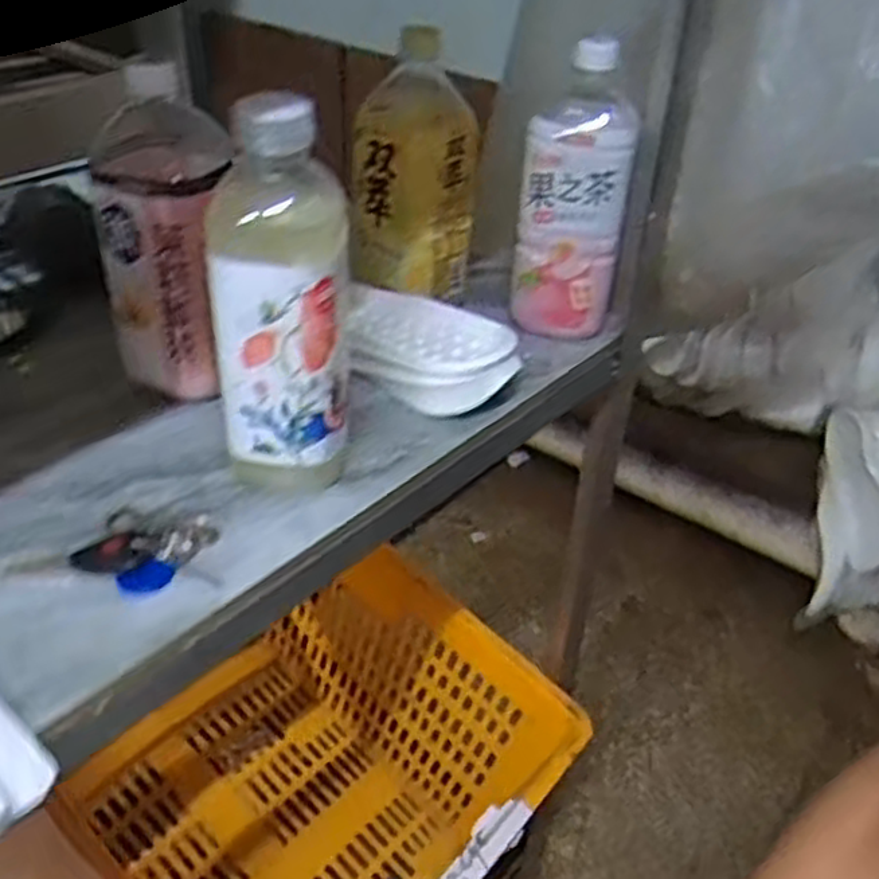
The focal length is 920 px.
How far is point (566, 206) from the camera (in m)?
0.67
